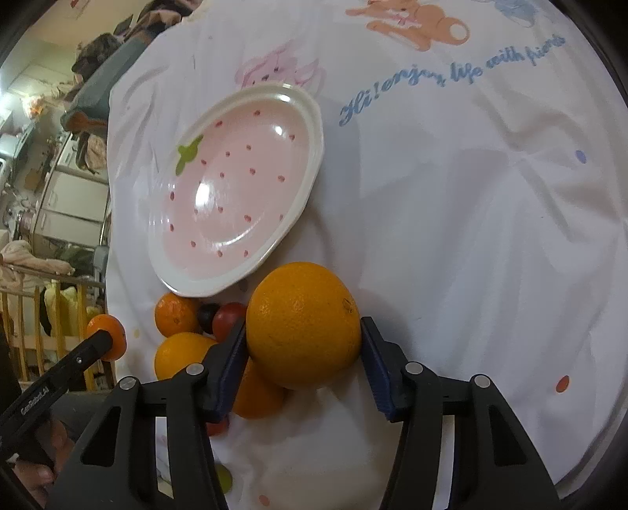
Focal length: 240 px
Please report the distance between the lens and point (287, 352).
A. 150 millimeters B. 91 millimeters
Answer: B.
Please report the distance between the lens and point (357, 334).
A. 208 millimeters B. 433 millimeters C. 100 millimeters
Answer: C.
Please report the distance between the lens and point (409, 286).
A. 440 millimeters B. 219 millimeters C. 54 millimeters D. 109 millimeters
Answer: D.
Please report the distance between the lens and the wrinkled white cloth at (471, 235).
A. 100 millimeters B. 67 millimeters
Answer: A.
Please report the distance between the lens and point (319, 332).
A. 127 millimeters B. 91 millimeters
Answer: B.
Please report the distance between the lens and point (295, 425).
A. 40 millimeters B. 126 millimeters C. 224 millimeters D. 71 millimeters
Answer: B.
Tell me the distance between the camera and the big pebbly orange at (303, 323).
A. 180 millimeters B. 92 millimeters
Answer: B.
how far away is point (176, 324) from the camera in this shot
A. 1070 millimeters B. 573 millimeters C. 306 millimeters D. 164 millimeters
Answer: D.
